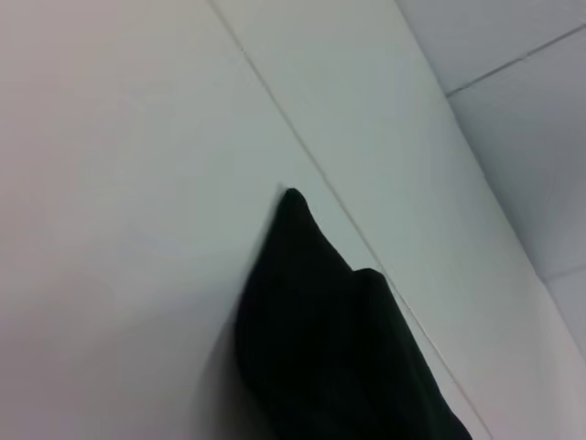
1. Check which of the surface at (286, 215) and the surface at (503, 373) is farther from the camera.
the surface at (503, 373)
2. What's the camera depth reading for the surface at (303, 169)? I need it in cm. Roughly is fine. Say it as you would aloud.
thirty-four centimetres
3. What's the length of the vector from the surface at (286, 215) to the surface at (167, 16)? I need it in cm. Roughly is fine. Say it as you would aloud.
eleven centimetres
